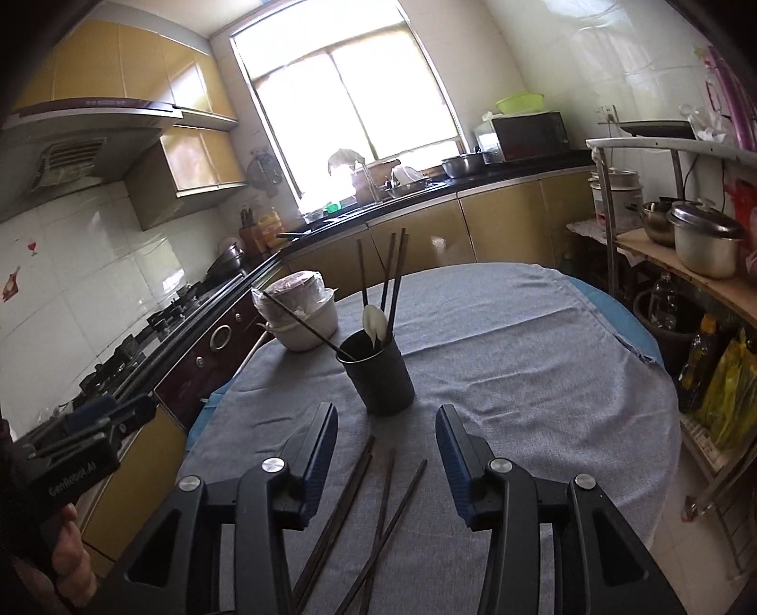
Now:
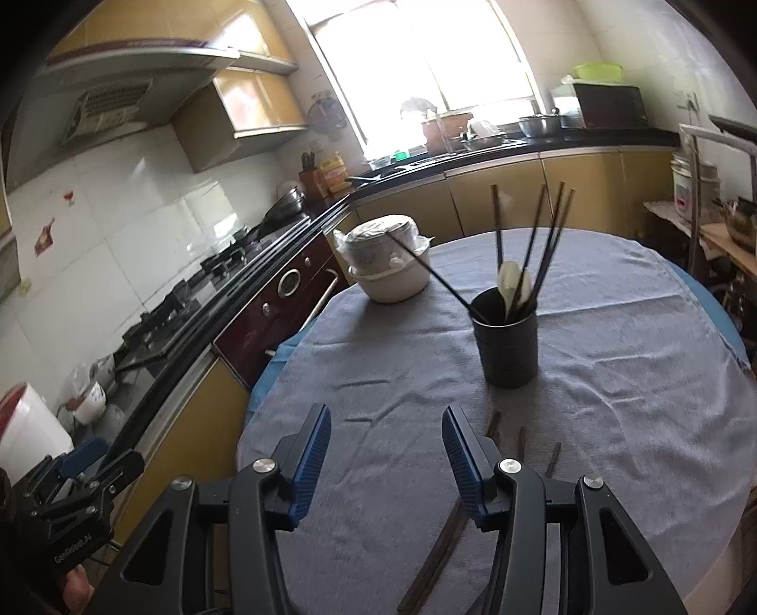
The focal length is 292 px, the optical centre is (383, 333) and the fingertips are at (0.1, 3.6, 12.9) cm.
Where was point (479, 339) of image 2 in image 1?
[348, 375]
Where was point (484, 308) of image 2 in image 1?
[354, 348]
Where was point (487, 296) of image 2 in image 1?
[357, 337]
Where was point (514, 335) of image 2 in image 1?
[376, 368]
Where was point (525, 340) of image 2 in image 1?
[386, 372]
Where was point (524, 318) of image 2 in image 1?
[378, 352]
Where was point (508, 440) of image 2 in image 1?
[379, 460]
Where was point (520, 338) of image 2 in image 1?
[379, 371]
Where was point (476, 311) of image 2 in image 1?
[343, 351]
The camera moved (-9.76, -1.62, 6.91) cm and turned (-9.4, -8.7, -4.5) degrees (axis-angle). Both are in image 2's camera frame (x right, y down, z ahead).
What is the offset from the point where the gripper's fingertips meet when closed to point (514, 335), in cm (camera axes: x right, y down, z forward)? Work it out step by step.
Same point in image 1: (376, 368)
Lens distortion: too large to triangulate
Depth: about 28.2 cm
Right of the camera: about 13.6 cm
Down from the camera: about 0.2 cm
Offset = (right, down, depth) - fingertips = (13.6, 0.2, 28.2) - (0.1, 3.6, 12.9) = (13.5, -3.4, 15.3) cm
Is that point where the fingertips would close? no
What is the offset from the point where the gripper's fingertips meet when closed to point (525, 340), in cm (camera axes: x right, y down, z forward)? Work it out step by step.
Same point in image 1: (386, 372)
Lens distortion: too large to triangulate
Depth: about 29.0 cm
Right of the camera: about 15.5 cm
Down from the camera: about 0.8 cm
Offset = (right, down, depth) - fingertips = (15.5, 0.8, 29.0) - (0.1, 3.6, 12.9) = (15.4, -2.8, 16.1) cm
Is that point where the fingertips would close? no
